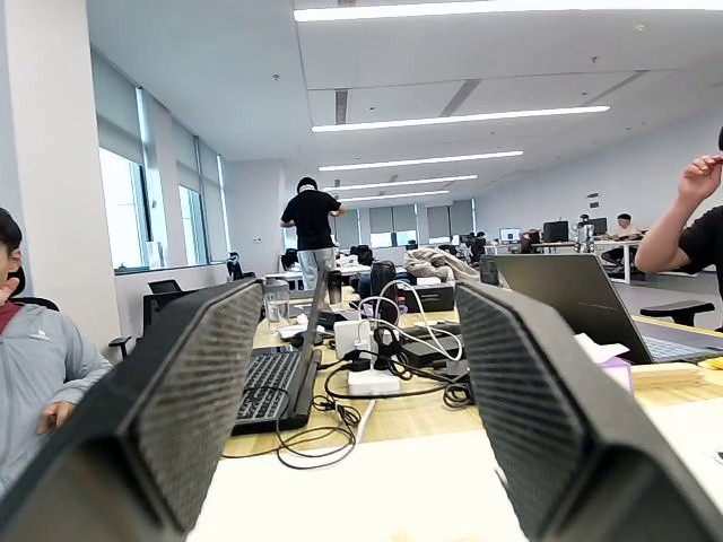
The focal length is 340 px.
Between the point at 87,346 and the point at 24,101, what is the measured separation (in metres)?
0.922

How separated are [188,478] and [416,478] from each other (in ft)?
1.201

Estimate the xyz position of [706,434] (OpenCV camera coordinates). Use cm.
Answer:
(41.0, 18.3, 39.8)

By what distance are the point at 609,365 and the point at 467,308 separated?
0.551 metres

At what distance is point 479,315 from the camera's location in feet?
0.268

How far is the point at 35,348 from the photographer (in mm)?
786

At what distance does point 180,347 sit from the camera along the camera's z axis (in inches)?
2.44

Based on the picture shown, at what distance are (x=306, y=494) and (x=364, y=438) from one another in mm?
131

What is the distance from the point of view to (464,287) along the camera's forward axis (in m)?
0.091

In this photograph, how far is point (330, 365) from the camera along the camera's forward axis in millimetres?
755

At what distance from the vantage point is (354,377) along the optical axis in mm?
633

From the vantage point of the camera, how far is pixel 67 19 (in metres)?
1.379

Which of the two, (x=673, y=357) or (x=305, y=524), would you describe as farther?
(x=673, y=357)

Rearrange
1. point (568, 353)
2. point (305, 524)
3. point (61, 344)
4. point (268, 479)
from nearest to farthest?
1. point (568, 353)
2. point (305, 524)
3. point (268, 479)
4. point (61, 344)

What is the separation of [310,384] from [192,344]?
59.8 cm

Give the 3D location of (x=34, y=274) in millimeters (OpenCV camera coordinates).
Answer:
(-1113, -15, 1168)

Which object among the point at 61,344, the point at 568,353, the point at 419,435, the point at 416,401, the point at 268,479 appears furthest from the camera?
the point at 61,344

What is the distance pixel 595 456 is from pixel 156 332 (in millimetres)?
74

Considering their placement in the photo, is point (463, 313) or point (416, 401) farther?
point (416, 401)

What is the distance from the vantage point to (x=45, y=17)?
1250 mm

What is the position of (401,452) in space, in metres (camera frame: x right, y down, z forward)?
(0.052, 0.211, 0.418)

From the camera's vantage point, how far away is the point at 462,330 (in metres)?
0.093

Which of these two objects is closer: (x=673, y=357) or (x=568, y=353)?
(x=568, y=353)
